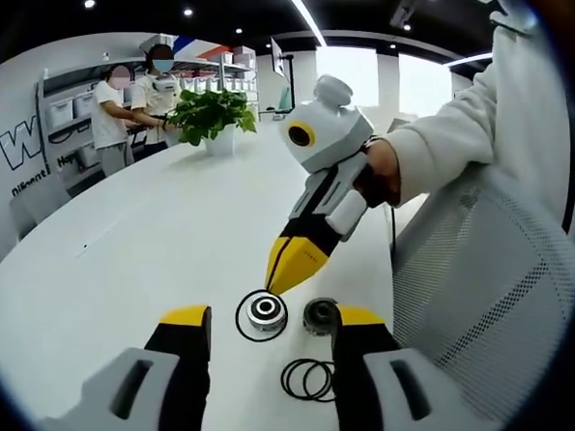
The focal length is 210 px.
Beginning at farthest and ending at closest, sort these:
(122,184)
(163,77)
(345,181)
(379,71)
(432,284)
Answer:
(379,71), (163,77), (122,184), (432,284), (345,181)

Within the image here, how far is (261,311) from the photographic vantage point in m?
0.20

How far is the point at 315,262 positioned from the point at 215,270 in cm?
18.2

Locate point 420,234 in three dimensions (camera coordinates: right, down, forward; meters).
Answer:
(0.197, 0.028, 0.255)

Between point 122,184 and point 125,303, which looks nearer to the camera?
point 125,303

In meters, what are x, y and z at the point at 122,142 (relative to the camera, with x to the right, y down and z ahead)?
(-1.305, -0.582, 1.151)

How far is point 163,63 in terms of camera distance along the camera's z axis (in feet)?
3.24

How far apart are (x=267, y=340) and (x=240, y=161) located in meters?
0.62

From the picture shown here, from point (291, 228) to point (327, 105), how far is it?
11.5 cm

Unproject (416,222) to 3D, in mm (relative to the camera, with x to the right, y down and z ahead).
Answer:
(200, 11, 273)

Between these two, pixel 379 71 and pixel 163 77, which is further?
pixel 379 71

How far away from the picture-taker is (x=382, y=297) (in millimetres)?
223

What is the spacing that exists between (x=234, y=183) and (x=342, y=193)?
0.43m

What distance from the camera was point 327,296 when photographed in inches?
9.17

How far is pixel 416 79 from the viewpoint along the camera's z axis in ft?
11.18

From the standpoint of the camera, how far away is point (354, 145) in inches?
6.26

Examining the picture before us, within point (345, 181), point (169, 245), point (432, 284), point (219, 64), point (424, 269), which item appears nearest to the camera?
point (345, 181)

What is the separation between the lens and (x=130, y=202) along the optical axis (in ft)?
1.56

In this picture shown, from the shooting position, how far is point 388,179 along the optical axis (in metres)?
0.19

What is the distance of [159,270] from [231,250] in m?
0.12

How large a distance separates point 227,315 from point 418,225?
294 millimetres

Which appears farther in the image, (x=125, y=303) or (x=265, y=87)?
(x=265, y=87)

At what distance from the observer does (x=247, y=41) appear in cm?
345.2
